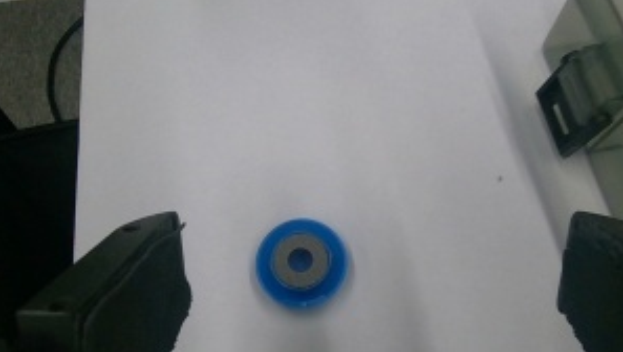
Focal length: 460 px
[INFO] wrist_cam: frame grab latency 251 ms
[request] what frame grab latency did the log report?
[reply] The log reports 251 ms.
[request] please estimate depth for the blue disc at (301,260)
[cm]
[reply] 14.6
[request] At what distance from the camera does the spot at pixel (93,275) appear (cm)?
[reply] 6.8
[request] How far is the spot at pixel (416,145) from me, looking through this camera (cm)?
[reply] 16.7
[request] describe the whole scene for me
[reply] A white surface fills most of the view, with a round blue and grey part on it between two dark gripper fingers. A greyish case with a dark latch-like piece is partly visible at the upper right. At the left there's a black object, and a dark cable over a speckled grey floor.
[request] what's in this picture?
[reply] A round blue part with a grey ring in its centre sits on a white surface, with dark gripper fingers at the left and right edges.
[request] How far does the spot at pixel (242,177) lie from the point of view of this shot (cm)?
[reply] 16.6
